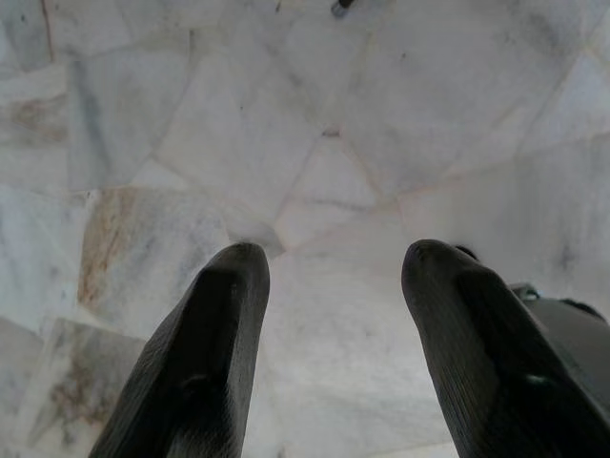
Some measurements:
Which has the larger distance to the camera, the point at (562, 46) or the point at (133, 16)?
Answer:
The point at (133, 16) is the more distant one.
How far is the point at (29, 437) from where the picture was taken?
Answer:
Around 93.1 centimeters.
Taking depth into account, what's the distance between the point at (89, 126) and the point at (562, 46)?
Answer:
Estimated: 96.4 centimeters.
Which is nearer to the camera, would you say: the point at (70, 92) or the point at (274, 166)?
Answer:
The point at (274, 166) is closer to the camera.
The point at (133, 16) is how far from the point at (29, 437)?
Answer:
Around 102.0 centimeters.
